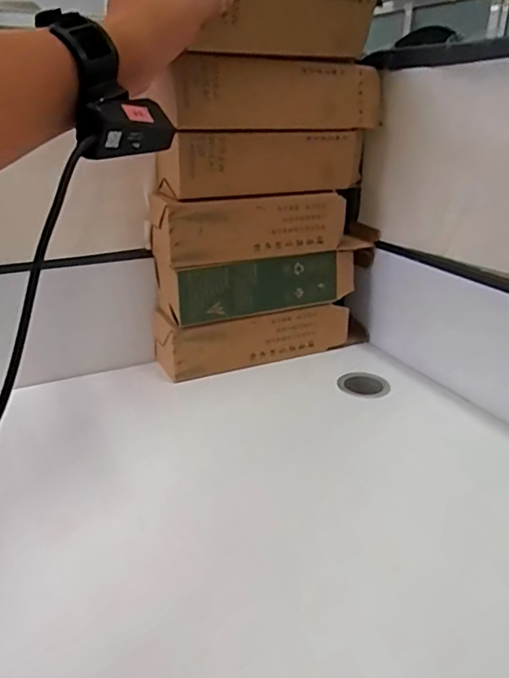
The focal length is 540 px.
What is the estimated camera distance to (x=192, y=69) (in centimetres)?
48.4

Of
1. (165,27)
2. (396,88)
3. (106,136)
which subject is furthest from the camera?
(396,88)

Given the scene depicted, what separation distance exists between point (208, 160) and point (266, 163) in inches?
2.56

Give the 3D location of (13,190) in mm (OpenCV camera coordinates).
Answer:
(-243, -149, 548)

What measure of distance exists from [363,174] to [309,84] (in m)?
0.162

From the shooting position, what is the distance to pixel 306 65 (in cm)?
54.9

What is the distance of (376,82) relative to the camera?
0.609 metres

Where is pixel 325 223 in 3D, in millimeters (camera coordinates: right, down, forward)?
(83, -134, 629)

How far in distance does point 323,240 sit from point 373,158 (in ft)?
0.425

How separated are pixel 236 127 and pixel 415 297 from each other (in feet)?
1.058

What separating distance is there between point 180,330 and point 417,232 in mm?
296

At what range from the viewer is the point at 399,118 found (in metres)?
0.616

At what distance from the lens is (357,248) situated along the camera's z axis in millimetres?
671

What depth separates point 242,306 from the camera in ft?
2.013

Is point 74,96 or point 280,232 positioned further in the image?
point 280,232

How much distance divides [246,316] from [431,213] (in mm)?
237

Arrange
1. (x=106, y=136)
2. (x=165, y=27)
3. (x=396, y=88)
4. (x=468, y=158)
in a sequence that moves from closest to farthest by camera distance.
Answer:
(x=106, y=136)
(x=165, y=27)
(x=468, y=158)
(x=396, y=88)

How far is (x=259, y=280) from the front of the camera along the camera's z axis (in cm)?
61.1

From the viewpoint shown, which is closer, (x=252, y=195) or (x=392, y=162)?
(x=252, y=195)

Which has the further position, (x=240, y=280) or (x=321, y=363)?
(x=321, y=363)

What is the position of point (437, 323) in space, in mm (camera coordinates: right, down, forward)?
(242, -21, 720)

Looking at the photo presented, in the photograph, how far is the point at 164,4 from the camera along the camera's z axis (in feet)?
1.265

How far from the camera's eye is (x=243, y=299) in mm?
610
